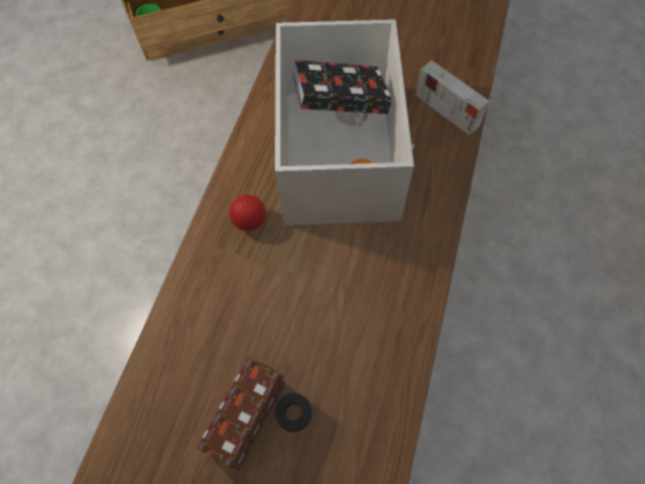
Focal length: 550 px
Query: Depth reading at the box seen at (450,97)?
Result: around 1.28 metres
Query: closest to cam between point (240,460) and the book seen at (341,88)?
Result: point (240,460)
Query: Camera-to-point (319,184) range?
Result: around 1.07 metres
